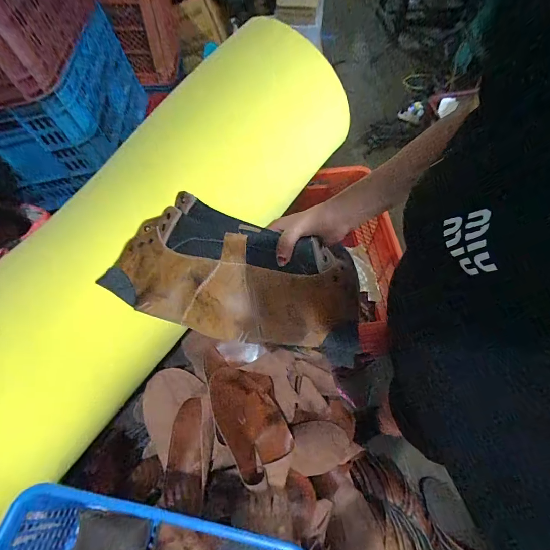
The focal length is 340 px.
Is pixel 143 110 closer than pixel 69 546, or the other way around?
pixel 69 546

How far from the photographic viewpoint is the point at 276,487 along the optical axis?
67.2 cm

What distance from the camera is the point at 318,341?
0.415m

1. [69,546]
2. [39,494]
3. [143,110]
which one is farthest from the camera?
[143,110]

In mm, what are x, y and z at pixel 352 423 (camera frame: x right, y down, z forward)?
(201, 385, 886)

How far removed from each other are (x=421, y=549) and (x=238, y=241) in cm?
97.4

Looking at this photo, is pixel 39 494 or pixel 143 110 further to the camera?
pixel 143 110

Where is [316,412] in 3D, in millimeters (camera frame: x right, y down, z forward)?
(102, 341, 851)

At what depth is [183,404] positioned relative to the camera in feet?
2.206

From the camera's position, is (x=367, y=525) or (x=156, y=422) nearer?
(x=156, y=422)

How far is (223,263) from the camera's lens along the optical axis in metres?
0.428

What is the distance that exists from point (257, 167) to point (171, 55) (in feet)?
2.491

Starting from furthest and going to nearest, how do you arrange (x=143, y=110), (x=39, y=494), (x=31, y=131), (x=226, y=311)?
(x=143, y=110), (x=31, y=131), (x=39, y=494), (x=226, y=311)

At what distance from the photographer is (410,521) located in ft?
3.085

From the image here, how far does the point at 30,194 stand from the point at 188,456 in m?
0.846

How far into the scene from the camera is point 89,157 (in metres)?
0.914

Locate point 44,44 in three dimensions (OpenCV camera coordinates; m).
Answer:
(-0.534, -0.533, 0.791)

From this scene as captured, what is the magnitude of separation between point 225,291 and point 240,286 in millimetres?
19

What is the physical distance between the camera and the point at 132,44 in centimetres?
122.9

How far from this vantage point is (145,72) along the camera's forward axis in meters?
1.303

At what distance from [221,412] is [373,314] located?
0.557 meters

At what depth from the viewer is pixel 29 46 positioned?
780mm

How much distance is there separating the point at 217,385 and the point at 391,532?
0.646m
